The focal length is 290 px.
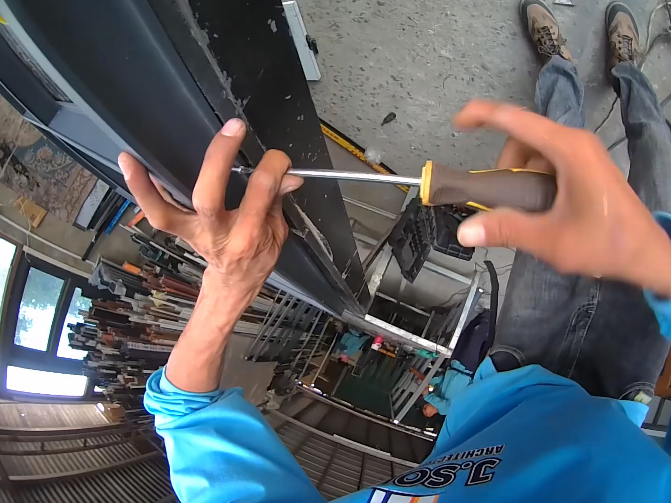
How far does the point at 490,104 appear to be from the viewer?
12.5 centimetres

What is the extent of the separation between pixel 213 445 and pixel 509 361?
385mm

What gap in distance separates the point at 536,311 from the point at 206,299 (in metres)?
0.413

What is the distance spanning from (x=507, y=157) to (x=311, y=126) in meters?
0.175

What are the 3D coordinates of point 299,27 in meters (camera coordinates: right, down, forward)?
(-0.132, -0.785, 0.774)

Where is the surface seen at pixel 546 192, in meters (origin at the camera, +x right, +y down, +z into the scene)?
(0.115, -0.031, 0.123)

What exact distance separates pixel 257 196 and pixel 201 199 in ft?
0.123

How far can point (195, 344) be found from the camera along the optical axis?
25.7cm

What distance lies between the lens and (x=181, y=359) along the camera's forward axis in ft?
0.857

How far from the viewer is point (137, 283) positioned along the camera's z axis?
1.963 m

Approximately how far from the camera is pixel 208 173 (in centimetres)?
13.7

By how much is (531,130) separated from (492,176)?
0.119 ft

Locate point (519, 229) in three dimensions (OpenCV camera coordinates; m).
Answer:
(0.094, -0.010, 0.124)

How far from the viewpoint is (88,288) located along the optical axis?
1.784 meters

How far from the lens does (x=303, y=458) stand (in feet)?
12.202

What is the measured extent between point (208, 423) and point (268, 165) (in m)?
0.266

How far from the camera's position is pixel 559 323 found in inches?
11.55

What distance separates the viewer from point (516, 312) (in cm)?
35.2
